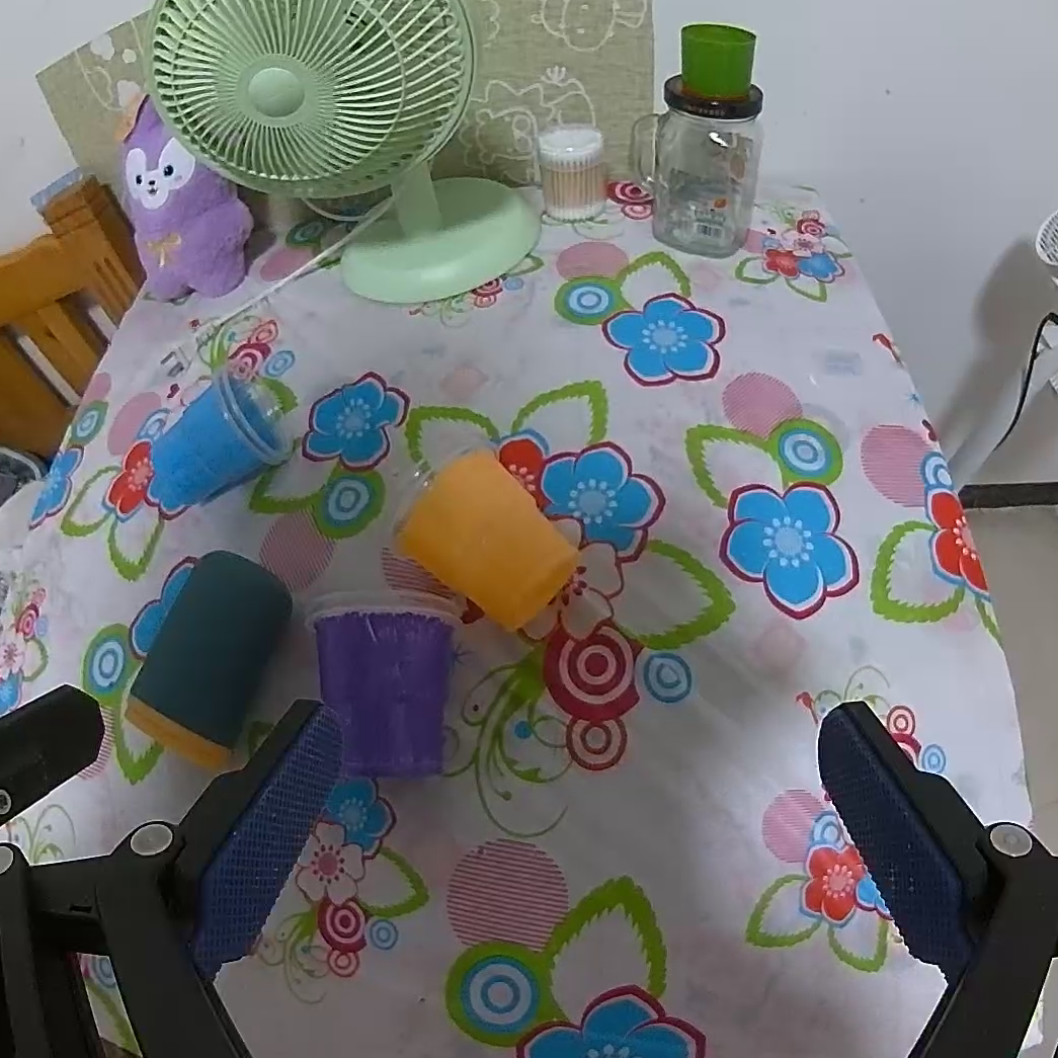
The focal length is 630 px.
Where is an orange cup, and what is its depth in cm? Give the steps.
Position in the image: (480, 535)
Endpoints: (426, 482), (547, 603)
Size in pixels = √((547 - 426)² + (603 - 482)²) = 171 px
Physical size ≈ 8.1 cm
Depth = focal length · physical size / size in pixels = 630 · 8.1 / 171 = 29.8 cm
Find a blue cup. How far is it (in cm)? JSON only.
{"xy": [227, 439], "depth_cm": 32.9}
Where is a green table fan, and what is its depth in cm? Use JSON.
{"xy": [311, 55], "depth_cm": 23.4}
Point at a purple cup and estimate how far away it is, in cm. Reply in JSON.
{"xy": [384, 649], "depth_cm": 25.4}
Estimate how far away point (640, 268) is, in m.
0.459
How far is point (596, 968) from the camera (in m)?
0.239
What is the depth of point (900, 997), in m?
0.214
